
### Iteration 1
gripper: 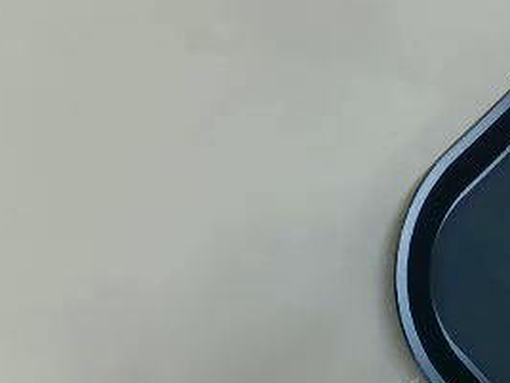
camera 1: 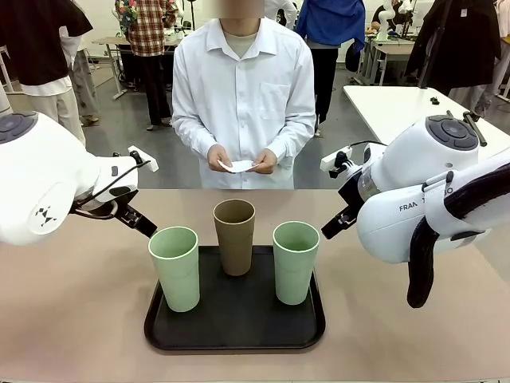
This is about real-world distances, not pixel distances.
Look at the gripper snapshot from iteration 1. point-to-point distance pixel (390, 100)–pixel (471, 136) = 33 millimetres
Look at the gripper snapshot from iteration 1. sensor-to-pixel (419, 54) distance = 260 millimetres

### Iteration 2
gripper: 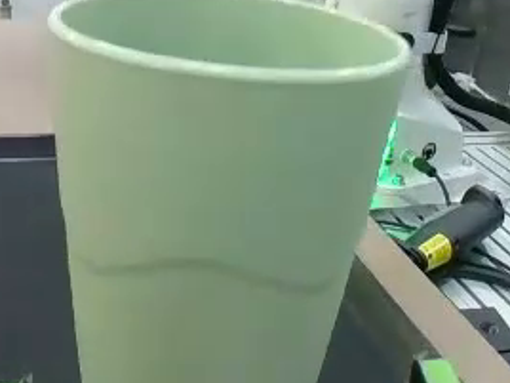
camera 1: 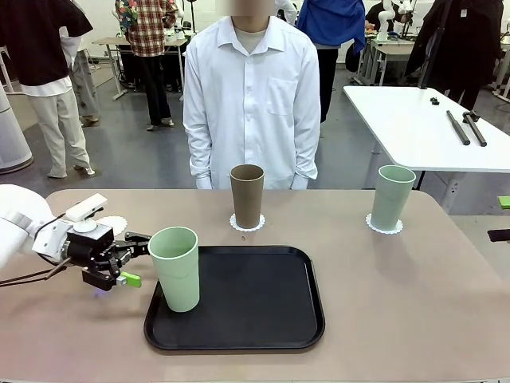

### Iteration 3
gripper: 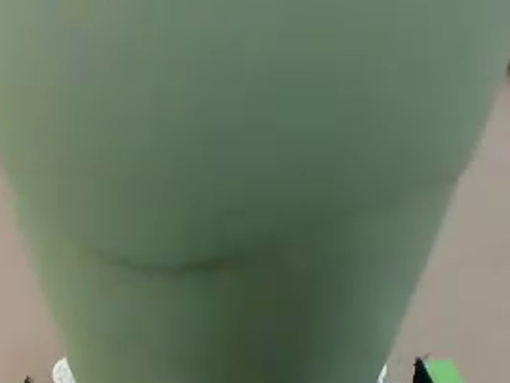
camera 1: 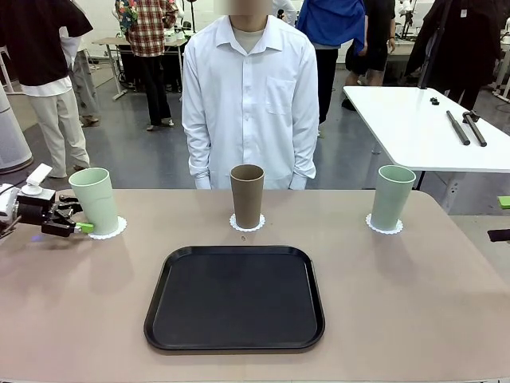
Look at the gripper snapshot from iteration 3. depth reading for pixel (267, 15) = 66 millimetres
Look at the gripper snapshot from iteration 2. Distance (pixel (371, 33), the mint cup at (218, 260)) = 76 millimetres
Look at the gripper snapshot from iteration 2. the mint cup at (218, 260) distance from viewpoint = 147 millimetres
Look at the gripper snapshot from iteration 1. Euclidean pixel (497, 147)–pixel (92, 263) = 159 millimetres
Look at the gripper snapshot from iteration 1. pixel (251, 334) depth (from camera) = 246 millimetres
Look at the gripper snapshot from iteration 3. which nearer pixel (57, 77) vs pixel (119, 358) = Pixel (57, 77)
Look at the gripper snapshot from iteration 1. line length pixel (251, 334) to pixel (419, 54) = 124 millimetres
